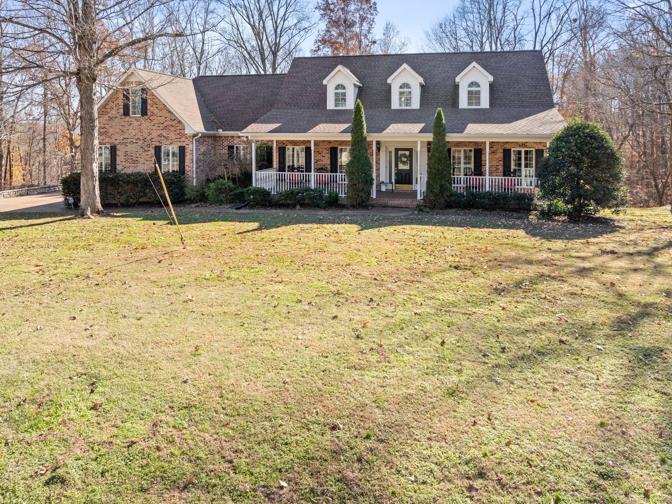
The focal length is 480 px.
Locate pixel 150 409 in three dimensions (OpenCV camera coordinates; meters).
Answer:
(-1.81, 1.54, 4.66)

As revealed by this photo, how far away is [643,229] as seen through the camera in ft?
45.8

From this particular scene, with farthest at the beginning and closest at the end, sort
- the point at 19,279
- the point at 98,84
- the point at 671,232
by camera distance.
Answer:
the point at 98,84, the point at 671,232, the point at 19,279

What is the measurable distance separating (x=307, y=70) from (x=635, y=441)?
24.5m

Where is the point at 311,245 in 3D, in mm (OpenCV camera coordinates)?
(-608, -171, 11859)

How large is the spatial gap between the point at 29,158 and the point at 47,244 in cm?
3407

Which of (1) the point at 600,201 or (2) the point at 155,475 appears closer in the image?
(2) the point at 155,475

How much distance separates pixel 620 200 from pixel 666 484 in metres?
13.7

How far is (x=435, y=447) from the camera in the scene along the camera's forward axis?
414 cm

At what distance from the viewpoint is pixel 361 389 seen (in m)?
5.05

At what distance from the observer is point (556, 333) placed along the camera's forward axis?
6508mm

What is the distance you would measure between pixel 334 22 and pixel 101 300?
109 feet

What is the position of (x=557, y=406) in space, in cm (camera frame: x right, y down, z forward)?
(222, 154, 477)

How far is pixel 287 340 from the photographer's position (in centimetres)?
625

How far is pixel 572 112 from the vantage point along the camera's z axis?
2675 centimetres

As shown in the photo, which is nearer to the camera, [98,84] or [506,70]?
[98,84]

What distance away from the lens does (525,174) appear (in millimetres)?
20422

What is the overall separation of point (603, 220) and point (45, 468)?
54.1 ft

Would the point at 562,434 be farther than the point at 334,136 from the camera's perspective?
No

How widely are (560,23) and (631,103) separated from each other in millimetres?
15820

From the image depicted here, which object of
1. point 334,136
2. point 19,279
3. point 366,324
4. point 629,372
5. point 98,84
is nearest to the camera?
point 629,372

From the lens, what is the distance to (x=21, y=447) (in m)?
4.08

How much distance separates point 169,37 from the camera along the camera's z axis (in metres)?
18.0
